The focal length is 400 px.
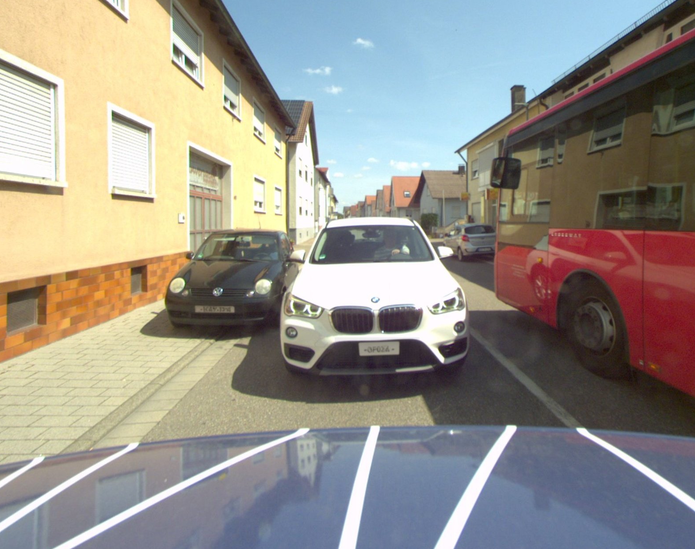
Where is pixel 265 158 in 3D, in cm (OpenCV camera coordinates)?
(-347, -505, 1712)

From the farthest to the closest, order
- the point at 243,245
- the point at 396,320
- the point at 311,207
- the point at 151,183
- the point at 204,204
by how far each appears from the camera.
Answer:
1. the point at 311,207
2. the point at 204,204
3. the point at 151,183
4. the point at 243,245
5. the point at 396,320

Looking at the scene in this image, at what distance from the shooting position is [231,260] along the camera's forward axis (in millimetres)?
8365

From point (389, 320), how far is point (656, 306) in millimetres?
2038

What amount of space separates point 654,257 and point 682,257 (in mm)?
265

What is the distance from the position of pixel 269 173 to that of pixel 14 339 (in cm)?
1395

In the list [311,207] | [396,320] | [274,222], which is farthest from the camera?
[311,207]

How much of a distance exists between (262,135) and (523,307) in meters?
14.5

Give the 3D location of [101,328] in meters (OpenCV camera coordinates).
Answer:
(-3.61, 0.75, 6.40)

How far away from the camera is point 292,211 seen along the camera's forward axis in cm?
2665

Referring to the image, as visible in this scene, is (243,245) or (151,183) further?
(151,183)

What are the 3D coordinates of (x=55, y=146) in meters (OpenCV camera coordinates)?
(-3.73, -1.66, 5.30)

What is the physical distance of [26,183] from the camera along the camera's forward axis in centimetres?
499

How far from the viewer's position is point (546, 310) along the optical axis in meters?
4.67

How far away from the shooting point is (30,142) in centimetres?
497

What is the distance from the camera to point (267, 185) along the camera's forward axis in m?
17.6

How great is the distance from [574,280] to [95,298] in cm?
637

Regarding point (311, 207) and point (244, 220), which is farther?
point (311, 207)

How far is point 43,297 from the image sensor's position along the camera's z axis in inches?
205

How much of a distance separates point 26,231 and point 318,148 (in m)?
32.9

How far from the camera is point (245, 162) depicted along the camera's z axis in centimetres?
1402

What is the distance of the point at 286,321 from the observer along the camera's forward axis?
4043mm

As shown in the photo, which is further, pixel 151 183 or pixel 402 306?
pixel 151 183
